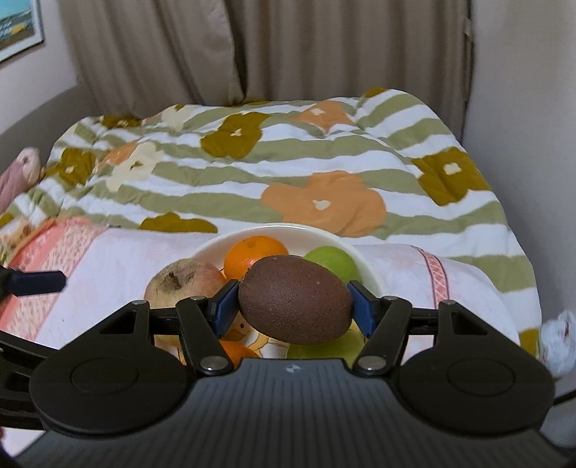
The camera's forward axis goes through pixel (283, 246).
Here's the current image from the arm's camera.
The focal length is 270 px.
What is the position of the brown kiwi in mm, measured from the camera along the axes x forward, y left, z up?
Answer:
(113, -2, -34)
